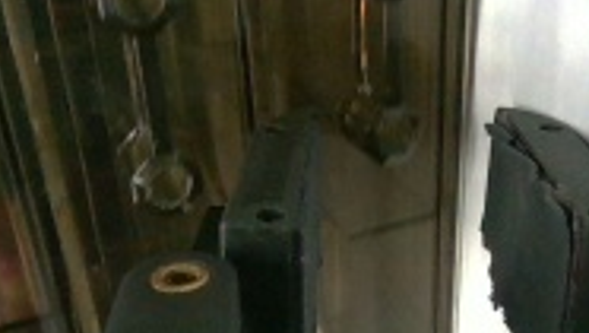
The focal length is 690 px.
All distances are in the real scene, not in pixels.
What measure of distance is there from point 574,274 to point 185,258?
0.130ft

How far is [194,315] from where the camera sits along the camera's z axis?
0.063 m

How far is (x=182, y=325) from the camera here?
0.062 metres

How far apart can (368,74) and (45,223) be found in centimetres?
5.2

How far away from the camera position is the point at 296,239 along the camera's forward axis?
0.234 feet

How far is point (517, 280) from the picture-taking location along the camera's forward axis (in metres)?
0.084

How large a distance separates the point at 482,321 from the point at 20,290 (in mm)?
81

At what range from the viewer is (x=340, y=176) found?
114mm

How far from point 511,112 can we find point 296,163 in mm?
34

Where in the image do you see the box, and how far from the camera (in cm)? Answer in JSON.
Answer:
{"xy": [368, 80], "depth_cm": 10.7}

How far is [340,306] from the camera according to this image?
12.5 centimetres

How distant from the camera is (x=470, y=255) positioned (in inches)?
5.00

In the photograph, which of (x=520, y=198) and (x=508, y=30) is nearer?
(x=520, y=198)

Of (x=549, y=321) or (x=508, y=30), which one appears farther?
(x=508, y=30)

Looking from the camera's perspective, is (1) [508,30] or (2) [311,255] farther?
(1) [508,30]

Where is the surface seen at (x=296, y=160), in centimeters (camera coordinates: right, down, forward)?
(0.0, -0.1, 8.5)

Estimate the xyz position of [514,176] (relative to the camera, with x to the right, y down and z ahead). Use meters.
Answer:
(0.027, 0.001, 0.084)

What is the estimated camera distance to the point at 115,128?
0.097 metres
